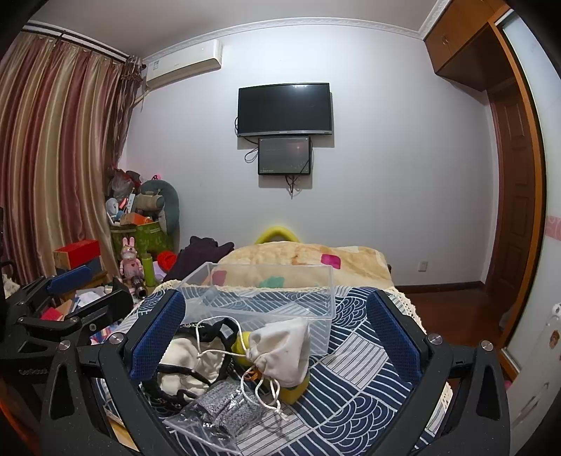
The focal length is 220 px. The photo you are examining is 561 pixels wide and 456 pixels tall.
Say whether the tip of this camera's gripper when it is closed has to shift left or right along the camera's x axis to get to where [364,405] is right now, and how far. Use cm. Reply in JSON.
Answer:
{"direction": "right", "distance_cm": 9.9}

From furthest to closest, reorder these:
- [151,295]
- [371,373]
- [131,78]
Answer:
1. [131,78]
2. [151,295]
3. [371,373]

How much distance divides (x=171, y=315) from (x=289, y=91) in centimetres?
176.4

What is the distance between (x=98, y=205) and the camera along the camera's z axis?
4.602 ft

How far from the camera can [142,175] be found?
185.6 cm

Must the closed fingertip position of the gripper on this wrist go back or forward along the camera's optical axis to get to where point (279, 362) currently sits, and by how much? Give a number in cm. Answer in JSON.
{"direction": "forward", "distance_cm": 4.7}

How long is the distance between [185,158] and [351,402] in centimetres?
200.3

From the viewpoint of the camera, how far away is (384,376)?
194mm

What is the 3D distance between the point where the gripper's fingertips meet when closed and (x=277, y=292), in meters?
0.320

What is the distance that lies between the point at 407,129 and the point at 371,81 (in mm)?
494

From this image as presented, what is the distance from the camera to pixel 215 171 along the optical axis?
173.1 cm

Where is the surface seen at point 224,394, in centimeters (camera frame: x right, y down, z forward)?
(-5.2, 16.8, 17.6)

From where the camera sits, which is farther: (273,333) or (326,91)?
(326,91)

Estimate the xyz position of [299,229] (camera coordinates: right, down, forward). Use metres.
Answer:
(0.200, -0.025, 1.713)

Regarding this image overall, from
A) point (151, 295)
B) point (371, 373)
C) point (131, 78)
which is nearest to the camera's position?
point (371, 373)

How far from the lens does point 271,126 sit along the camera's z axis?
1515 mm

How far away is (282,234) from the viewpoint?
1715 mm

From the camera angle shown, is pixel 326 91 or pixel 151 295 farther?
pixel 326 91

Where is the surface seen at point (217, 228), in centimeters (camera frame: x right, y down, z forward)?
(-48.7, -3.6, 183.1)

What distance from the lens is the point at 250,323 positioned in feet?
0.862

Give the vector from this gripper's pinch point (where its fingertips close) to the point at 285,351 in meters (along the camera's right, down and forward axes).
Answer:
(0.009, 0.073, 0.051)

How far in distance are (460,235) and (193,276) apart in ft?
7.047

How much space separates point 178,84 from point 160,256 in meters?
1.695

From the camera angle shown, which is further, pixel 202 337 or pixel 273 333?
pixel 202 337

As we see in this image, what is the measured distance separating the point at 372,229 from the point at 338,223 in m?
0.284

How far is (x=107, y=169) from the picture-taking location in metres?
1.590

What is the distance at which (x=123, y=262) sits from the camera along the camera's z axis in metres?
0.991
